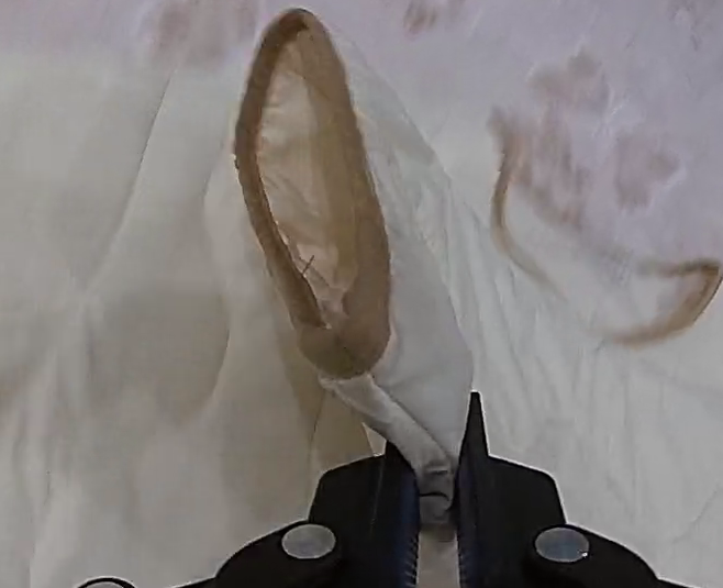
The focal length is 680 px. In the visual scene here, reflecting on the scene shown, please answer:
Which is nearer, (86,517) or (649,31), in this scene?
(86,517)

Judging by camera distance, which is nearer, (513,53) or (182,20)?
(182,20)

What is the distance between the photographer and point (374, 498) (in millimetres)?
94

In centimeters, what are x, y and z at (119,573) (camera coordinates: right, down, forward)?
(-7.4, 8.4, 18.2)

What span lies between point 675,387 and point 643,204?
168mm

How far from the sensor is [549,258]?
37.2cm

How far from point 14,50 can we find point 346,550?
276 millimetres

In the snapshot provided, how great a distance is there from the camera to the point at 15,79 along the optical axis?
23.2cm

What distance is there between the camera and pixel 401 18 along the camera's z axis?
1.357 ft

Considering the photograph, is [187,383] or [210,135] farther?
[210,135]

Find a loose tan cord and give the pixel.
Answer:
[696, 309]

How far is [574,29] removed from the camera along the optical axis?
1.748ft

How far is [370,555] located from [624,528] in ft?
0.760

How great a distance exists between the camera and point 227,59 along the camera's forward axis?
32.5 centimetres

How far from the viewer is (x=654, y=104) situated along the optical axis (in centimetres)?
54.0

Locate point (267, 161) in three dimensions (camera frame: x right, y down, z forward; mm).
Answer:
(-18, -25, 125)

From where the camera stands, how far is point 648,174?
0.478m

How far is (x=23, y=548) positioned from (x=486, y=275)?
0.739ft
